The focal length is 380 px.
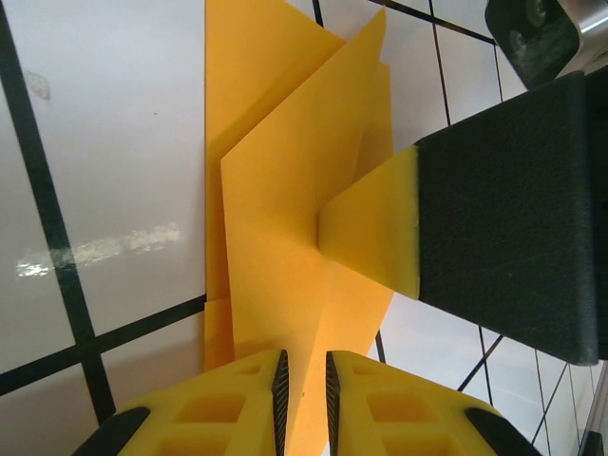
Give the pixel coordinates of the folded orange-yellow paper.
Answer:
(276, 237)

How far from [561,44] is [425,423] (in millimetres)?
127

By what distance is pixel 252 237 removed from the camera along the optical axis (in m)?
0.108

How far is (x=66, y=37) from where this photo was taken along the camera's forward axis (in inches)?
3.18

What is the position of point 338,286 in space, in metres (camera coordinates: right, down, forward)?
(0.013, 0.020, 0.134)

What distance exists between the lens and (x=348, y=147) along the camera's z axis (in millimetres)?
139

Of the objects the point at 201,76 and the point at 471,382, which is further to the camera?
the point at 471,382

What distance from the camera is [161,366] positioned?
0.091 meters

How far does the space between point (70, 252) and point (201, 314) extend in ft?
0.115

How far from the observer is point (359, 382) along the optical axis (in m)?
0.073

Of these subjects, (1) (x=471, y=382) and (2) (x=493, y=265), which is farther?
(1) (x=471, y=382)

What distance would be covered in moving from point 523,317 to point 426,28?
17.9cm

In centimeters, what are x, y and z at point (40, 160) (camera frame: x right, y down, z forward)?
(-5.4, -1.4, 7.6)

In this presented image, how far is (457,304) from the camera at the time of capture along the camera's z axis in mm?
80

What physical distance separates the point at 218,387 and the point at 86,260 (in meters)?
0.040

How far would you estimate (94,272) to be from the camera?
8.2 centimetres

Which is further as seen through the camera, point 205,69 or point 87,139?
point 205,69

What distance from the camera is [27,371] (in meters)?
0.073
